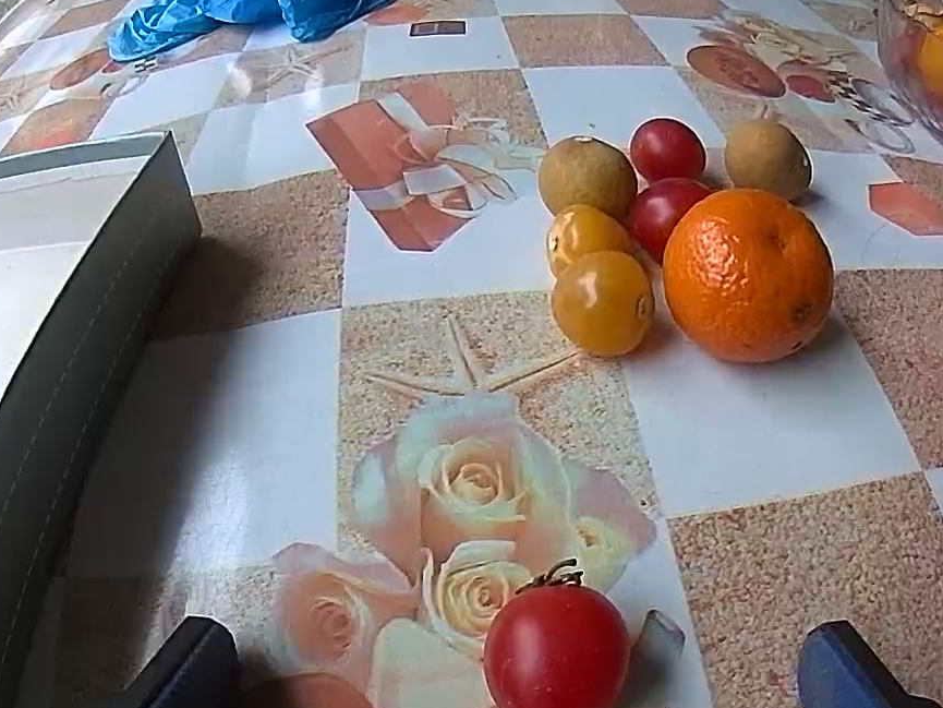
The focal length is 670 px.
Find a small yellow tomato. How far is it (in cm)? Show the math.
Location: (602, 298)
Opposite edges: (602, 251), (602, 356)
Apparent size = 356 − 251 = 105 px
Real size ≈ 2.3 cm
Distance from the camera = focal length × real size ÷ apparent size = 670 × 2.3 ÷ 105 = 14.7 cm
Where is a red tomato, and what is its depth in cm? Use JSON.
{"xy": [559, 638], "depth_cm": 9.6}
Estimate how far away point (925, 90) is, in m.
0.211
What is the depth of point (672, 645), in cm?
11.4
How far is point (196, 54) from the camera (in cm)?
27.1
